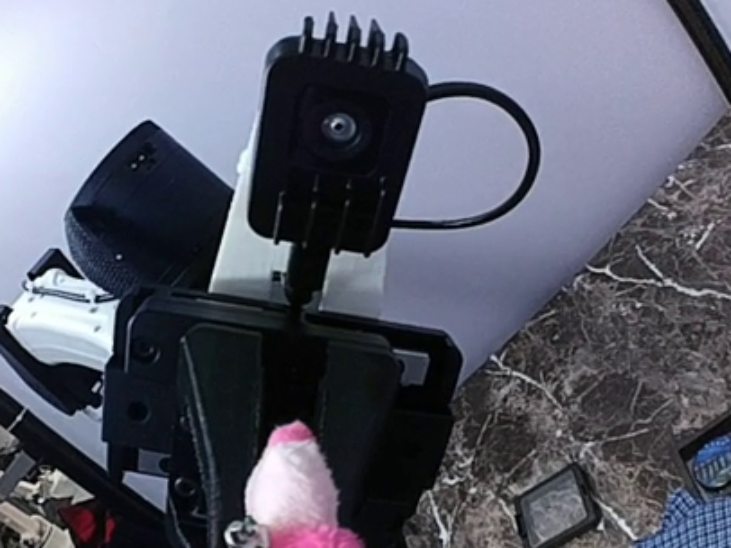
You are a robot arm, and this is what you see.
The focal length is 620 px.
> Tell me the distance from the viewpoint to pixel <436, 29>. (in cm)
65.6 centimetres
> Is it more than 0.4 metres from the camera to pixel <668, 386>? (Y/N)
Y
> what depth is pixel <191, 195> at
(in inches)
9.0 inches
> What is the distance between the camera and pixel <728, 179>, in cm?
62.9 centimetres
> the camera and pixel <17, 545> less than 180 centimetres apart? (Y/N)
N
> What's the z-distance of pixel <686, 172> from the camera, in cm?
69.6 centimetres
